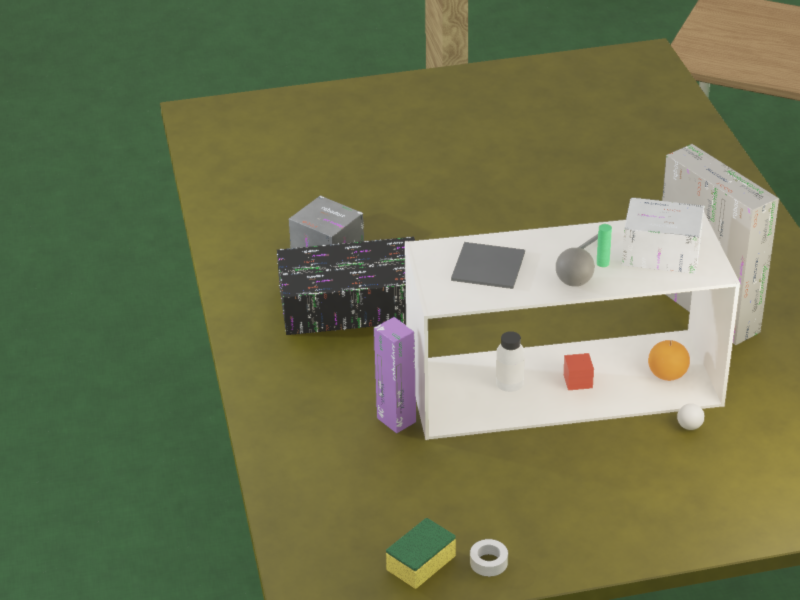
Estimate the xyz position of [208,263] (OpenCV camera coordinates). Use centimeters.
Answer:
(-32.8, -6.3, 296.8)

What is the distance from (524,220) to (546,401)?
49.3cm

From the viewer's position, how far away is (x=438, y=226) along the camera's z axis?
304.2cm

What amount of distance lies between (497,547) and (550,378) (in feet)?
1.28

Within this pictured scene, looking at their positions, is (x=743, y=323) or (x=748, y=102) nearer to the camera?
(x=743, y=323)

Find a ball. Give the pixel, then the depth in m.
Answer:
[690,416], 2.582 m

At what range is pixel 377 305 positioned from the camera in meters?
2.79

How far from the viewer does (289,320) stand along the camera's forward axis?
2789 millimetres

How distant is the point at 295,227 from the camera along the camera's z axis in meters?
2.95

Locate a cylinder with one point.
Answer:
(604, 245)

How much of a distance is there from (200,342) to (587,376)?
1.64 metres

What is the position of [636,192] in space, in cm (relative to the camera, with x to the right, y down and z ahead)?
(42.5, -19.3, 311.5)

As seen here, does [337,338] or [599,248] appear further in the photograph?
[337,338]

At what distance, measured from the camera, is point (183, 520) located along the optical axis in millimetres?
3640

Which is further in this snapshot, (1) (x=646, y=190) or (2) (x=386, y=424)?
(1) (x=646, y=190)

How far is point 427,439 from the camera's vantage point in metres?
2.60

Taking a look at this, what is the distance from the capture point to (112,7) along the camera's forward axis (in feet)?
17.91

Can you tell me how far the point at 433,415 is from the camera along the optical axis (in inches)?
103.82

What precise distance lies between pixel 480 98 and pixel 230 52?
1.98m
